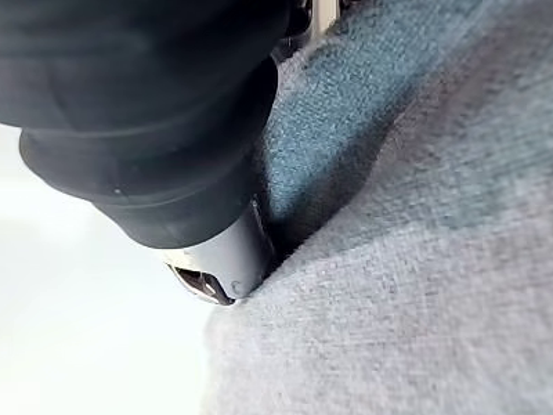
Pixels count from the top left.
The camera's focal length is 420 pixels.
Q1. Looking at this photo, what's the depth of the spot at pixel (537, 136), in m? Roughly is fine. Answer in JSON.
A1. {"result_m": 0.05}

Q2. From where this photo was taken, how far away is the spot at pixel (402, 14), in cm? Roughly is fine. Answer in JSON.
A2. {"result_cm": 7}

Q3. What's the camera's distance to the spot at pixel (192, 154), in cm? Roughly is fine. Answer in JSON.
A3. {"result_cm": 7}

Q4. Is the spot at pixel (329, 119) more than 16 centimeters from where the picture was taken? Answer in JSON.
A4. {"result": false}

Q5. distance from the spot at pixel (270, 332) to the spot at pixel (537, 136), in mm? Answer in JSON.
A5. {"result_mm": 62}

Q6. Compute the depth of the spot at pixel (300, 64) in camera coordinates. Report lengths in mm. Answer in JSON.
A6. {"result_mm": 72}

